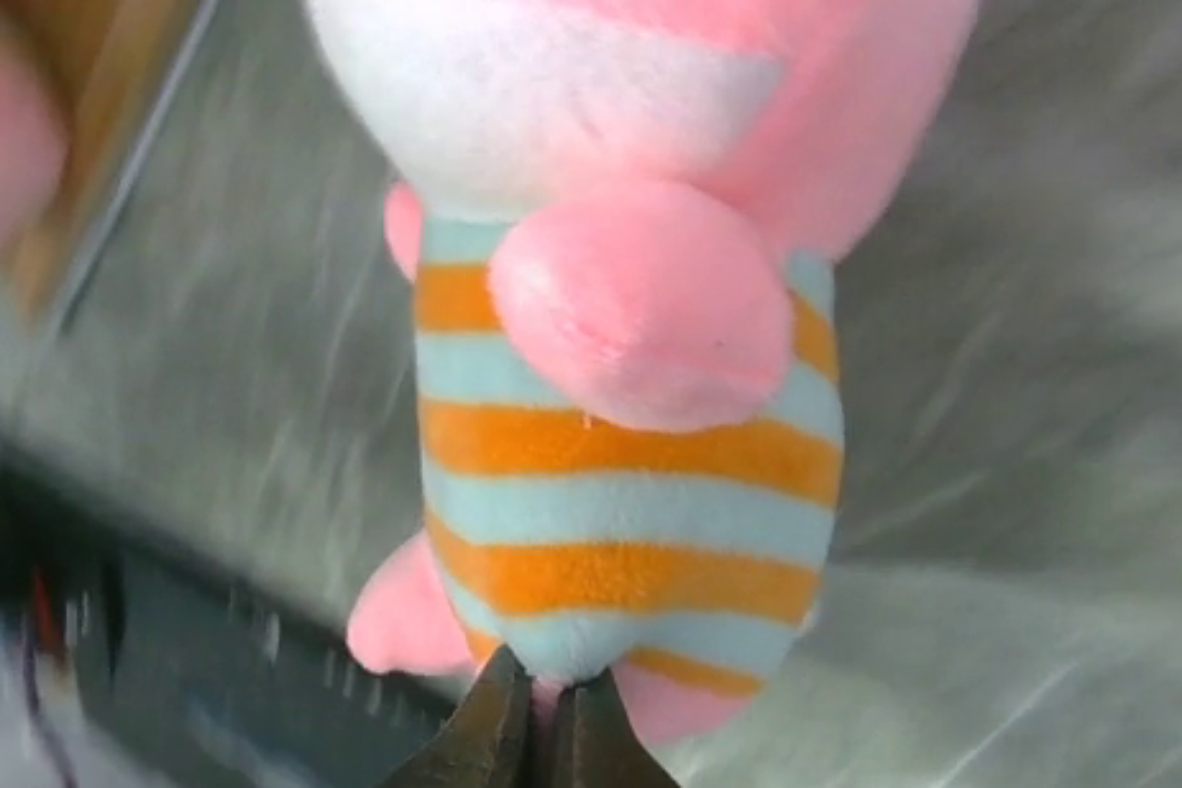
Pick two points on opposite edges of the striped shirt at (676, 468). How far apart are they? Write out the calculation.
Physical size ≈ 6.0 cm
Edge pixels: (423, 442), (841, 485)
Size in pixels = √((841 − 423)² + (485 − 442)²) = 420 px
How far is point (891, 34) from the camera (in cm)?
11.6
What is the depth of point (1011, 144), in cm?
17.5
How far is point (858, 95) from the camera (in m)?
0.12
